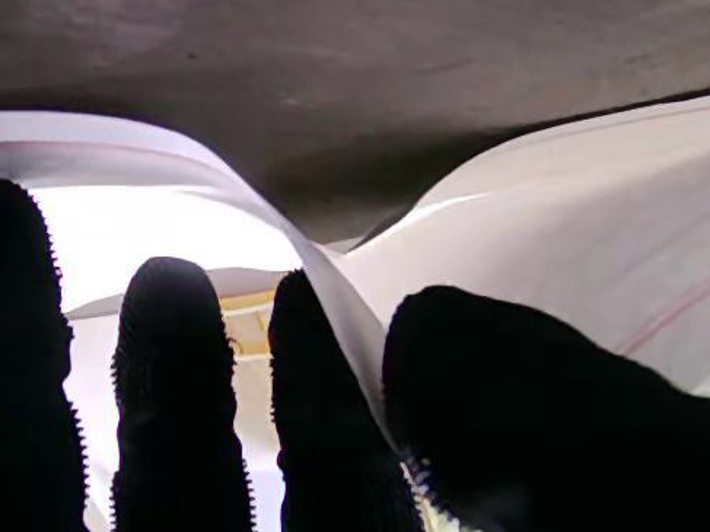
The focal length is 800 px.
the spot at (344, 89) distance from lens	11 cm.
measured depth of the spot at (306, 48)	9 cm.
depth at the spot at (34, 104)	8 cm.
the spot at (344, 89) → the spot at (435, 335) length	4 cm.
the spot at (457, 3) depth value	9 cm.
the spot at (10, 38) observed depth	7 cm.
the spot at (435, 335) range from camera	9 cm.
